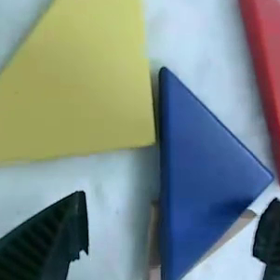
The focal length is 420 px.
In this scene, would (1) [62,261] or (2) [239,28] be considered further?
(2) [239,28]

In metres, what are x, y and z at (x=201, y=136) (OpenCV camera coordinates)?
(0.018, -0.001, 0.126)

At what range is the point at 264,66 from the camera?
130mm

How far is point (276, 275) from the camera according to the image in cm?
9.3

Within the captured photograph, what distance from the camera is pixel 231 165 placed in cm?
12.8

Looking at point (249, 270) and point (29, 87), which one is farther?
point (249, 270)

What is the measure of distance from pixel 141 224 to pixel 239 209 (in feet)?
0.11

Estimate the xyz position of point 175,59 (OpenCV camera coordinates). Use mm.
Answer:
(11, -25, 132)

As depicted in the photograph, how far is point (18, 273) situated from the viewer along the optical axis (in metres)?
0.09

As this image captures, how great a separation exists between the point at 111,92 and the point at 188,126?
0.082ft

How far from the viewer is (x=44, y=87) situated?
0.12 m

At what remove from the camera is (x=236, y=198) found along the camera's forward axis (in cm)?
13.0

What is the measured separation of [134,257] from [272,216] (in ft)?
0.17

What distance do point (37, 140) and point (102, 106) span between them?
23 millimetres

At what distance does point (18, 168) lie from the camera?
134 mm

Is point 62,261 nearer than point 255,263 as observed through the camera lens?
Yes

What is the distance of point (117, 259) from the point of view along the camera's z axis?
0.14m

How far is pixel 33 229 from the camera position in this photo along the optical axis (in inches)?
4.15

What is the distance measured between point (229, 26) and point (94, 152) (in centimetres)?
5.7

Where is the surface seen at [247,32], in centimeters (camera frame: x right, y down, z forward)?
(3.3, -3.3, 13.2)
